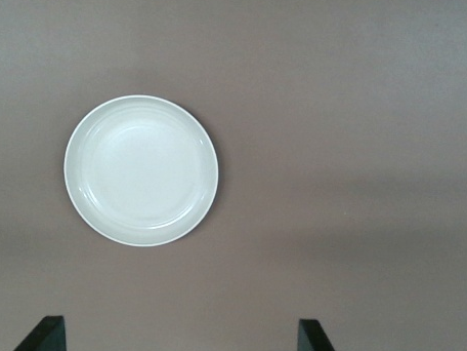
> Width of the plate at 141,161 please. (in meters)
0.198 meters
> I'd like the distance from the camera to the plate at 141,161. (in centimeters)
53.0 centimeters
